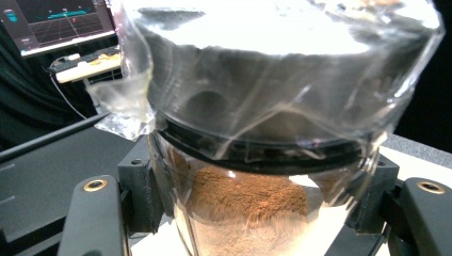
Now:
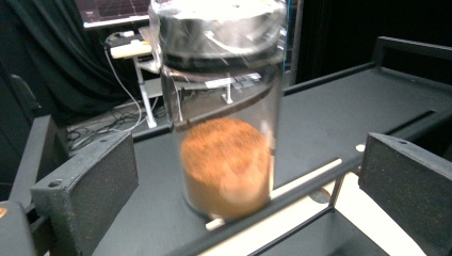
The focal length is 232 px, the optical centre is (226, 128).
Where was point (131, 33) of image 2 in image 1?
[77, 56]
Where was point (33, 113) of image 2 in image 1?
out of view
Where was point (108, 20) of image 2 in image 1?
[48, 46]
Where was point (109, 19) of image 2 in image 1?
[49, 44]
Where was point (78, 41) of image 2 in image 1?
[17, 71]
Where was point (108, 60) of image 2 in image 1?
[55, 87]
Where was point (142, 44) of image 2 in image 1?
[90, 65]
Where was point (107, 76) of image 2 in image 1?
[57, 104]
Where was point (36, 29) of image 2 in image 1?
out of view
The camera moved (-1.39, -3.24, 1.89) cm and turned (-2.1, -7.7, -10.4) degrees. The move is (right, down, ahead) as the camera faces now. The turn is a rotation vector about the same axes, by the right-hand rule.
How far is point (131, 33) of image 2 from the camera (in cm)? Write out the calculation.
Same point in image 1: (77, 56)
Lens distortion: small
With the camera's turn undone = (77, 56) rotated by (2.1, 7.7, 10.4) degrees = (131, 30)
Parallax in y = 30 - 33 = -3 px, too small to triangulate
Depth: about 152.5 cm
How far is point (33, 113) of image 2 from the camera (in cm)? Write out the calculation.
Same point in image 1: out of view, so can't triangulate
Depth: about 116.7 cm
